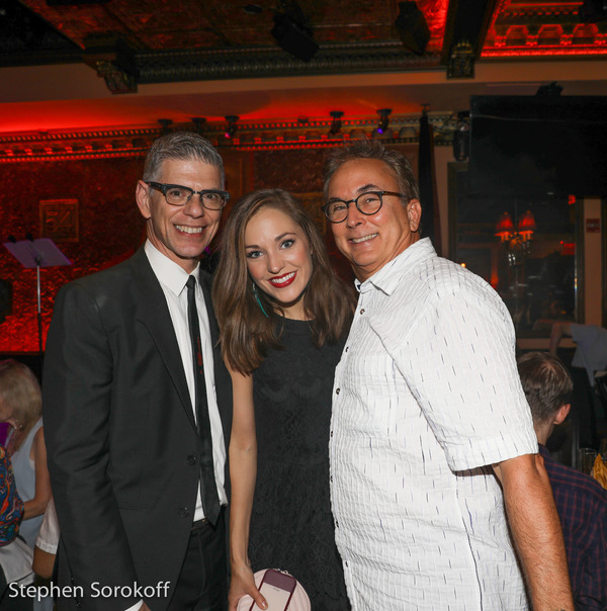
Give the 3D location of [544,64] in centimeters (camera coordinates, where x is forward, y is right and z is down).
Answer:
(550, 252, -252)

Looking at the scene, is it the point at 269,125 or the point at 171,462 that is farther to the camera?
the point at 269,125

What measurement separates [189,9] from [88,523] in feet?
15.8

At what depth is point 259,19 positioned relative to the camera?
200 inches

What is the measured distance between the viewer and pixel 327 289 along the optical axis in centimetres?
213

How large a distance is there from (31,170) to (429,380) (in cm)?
852

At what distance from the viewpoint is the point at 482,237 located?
7.37m

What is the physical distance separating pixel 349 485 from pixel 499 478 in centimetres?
40

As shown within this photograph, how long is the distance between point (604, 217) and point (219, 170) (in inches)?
278

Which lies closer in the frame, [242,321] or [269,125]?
[242,321]

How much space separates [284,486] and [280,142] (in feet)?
21.1

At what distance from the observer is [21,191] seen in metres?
8.11

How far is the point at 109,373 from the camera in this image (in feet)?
4.84

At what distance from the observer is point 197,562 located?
168 centimetres

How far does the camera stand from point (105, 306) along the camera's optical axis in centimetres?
148

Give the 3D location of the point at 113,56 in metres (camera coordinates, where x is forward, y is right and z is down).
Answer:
(5.29, -1.90, -2.50)

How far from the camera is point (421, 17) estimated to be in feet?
14.9

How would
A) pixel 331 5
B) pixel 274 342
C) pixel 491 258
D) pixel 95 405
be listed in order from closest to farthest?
pixel 95 405 → pixel 274 342 → pixel 331 5 → pixel 491 258

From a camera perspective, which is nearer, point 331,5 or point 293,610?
point 293,610

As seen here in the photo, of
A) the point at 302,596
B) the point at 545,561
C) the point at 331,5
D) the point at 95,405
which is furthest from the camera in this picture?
the point at 331,5

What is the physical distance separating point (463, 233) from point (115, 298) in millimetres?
6558

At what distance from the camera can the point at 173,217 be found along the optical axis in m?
1.70

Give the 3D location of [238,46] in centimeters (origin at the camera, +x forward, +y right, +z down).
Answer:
(564, -70, -278)
